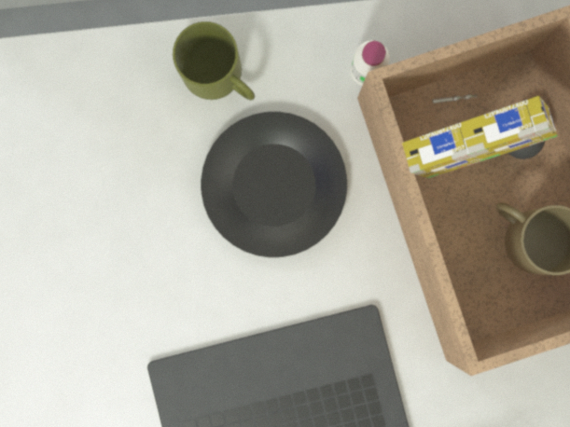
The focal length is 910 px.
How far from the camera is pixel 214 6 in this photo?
219.6 cm

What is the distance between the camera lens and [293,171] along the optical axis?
1.246 metres

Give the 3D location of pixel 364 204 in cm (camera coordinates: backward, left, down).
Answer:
(-124.7, -10.9, -1.2)

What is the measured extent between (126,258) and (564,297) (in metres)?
0.601

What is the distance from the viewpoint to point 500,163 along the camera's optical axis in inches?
49.08

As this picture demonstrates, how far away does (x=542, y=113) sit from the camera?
1018 mm

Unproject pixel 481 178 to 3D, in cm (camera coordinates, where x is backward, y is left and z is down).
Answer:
(-124.6, -26.9, -4.8)

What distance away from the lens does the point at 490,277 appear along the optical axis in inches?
48.74

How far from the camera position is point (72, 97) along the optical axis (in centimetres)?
125.7

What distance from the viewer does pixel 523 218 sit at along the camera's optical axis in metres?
1.165

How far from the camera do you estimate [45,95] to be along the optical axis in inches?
49.51

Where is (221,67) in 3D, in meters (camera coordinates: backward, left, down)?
(-1.255, 0.088, -0.202)

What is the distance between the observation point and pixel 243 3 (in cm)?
219.6
